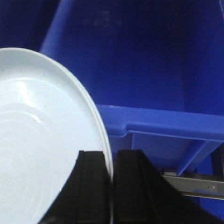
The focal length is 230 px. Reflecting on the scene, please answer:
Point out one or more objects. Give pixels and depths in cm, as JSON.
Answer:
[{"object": "pale glossy round plate", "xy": [21, 149], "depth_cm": 15.3}, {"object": "blue plastic crate", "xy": [184, 121], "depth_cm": 19.5}]

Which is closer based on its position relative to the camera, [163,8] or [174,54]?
[174,54]

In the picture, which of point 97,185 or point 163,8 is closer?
point 97,185

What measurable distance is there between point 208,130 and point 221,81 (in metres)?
0.091

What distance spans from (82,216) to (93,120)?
2.75 inches

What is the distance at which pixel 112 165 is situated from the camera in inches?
4.34

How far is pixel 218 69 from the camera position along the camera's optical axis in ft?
0.870

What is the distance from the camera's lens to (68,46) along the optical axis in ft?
1.598

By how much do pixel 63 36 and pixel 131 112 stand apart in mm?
369

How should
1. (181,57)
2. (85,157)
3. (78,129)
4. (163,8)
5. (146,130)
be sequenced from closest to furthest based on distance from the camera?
(85,157)
(78,129)
(146,130)
(181,57)
(163,8)

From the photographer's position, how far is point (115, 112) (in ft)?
0.660

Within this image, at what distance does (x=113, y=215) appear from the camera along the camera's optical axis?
0.076m

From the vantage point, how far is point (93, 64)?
457 mm

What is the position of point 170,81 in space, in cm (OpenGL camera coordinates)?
(10.8, 5.7, -42.6)

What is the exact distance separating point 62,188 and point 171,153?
201mm

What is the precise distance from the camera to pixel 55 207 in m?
0.075

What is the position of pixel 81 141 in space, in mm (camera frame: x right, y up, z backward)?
(-18, -18, -138)

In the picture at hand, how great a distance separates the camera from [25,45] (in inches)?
17.81
